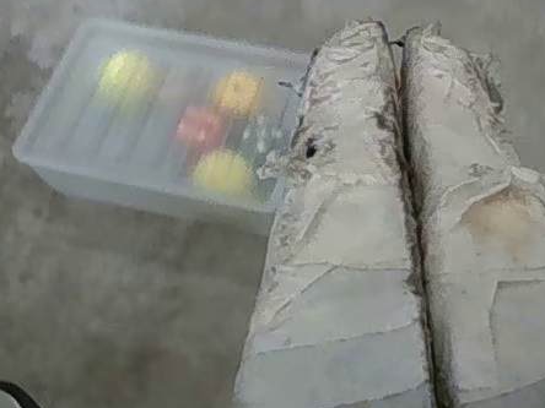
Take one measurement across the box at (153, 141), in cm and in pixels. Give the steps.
Actual size ≈ 19.3 cm
Opposite edges: (141, 209), (175, 32)
Size in pixels = √((175 - 141)² + (209 - 32)²) = 180 px
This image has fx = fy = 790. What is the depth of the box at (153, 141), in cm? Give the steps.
Depth = focal length · actual size / size in pixels = 790 · 19.3 / 180 = 84.7 cm
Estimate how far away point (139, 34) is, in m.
0.84
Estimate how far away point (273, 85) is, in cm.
81.6
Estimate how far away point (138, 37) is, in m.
0.84
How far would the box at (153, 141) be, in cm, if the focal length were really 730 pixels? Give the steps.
Depth = focal length · actual size / size in pixels = 730 · 19.3 / 180 = 78.3 cm
